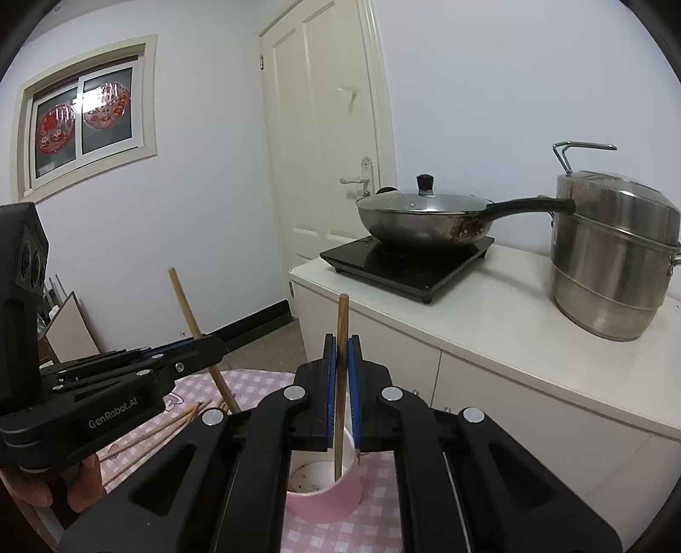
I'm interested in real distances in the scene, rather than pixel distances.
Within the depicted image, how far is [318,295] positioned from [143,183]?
127.8 centimetres

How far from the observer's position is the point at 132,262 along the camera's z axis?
1.134 meters

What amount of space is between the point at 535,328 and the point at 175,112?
175.0 centimetres

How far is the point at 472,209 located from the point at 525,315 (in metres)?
0.253

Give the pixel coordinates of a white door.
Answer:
[328, 128]

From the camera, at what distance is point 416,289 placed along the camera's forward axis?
0.401m

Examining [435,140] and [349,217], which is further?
[349,217]

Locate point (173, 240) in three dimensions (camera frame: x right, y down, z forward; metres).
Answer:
(-0.942, -0.211, 1.274)

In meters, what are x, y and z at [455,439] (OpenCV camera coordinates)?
(0.032, 0.045, 0.058)

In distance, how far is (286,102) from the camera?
114.0 cm

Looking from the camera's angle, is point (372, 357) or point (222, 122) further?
point (222, 122)

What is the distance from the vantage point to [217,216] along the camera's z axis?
4.627 feet

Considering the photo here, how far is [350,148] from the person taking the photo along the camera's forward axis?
0.962 meters

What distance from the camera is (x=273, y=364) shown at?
1410mm

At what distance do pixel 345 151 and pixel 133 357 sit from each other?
1.045 m

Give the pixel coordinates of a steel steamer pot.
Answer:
[613, 264]

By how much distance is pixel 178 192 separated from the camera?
1.223 metres

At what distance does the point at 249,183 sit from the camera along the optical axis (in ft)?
4.834

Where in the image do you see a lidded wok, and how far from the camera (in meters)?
(422, 217), 0.428 meters

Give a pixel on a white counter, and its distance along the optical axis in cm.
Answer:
[490, 332], 32.5 cm

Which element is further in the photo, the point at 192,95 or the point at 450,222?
the point at 192,95
